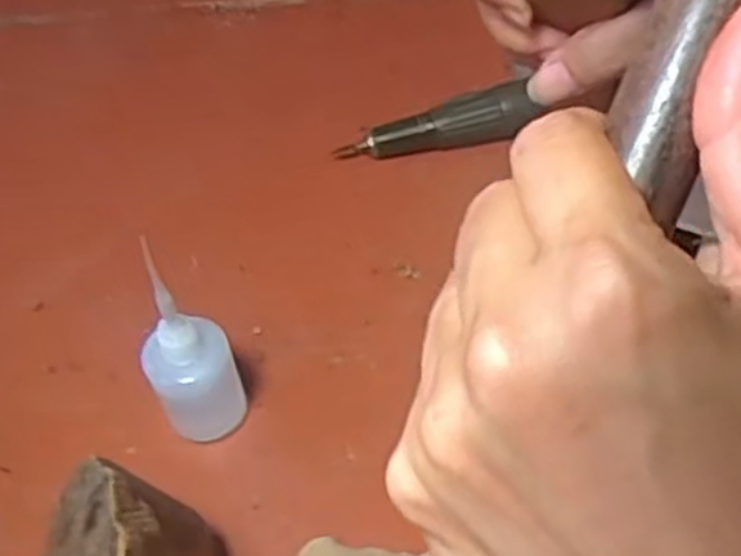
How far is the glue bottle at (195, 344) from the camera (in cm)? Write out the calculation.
Endpoints: (141, 237), (242, 425)
Actual size ≈ 8.9 cm
Apparent size = √((242 − 141)² + (425 − 237)²) = 213 px
Focal length ≈ 970 px
Depth = focal length × actual size / apparent size = 970 × 8.9 / 213 = 40.5 cm
